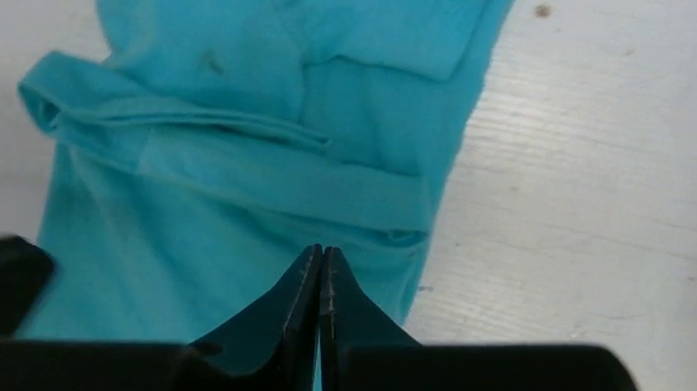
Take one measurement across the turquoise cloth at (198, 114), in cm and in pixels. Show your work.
Physical size ~ 19.0 cm
Edge pixels: (31, 114), (468, 114)
Size in the image = 468 - 31 = 437 px
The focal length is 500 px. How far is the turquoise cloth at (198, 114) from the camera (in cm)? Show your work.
Depth = focal length * physical size / size in the image = 500 * 19.0 / 437 = 21.7 cm
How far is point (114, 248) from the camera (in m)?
0.240
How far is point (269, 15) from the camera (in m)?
0.220
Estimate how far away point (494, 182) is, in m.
0.240
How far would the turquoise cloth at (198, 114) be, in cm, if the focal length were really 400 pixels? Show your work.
Depth = focal length * physical size / size in the image = 400 * 19.0 / 437 = 17.4 cm
